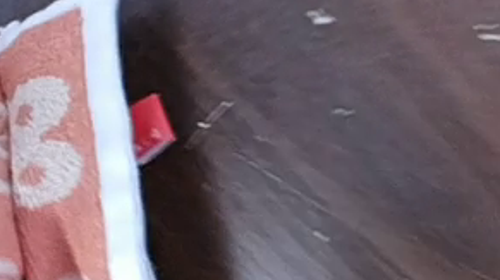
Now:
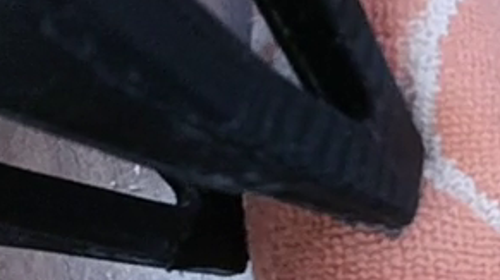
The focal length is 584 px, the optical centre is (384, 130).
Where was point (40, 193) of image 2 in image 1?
moved
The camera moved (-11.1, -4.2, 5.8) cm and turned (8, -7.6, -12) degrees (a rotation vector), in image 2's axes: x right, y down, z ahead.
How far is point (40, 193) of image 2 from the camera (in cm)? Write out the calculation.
Match in image 1: it moved, so can't triangulate
Estimated depth ≈ 7.2 cm
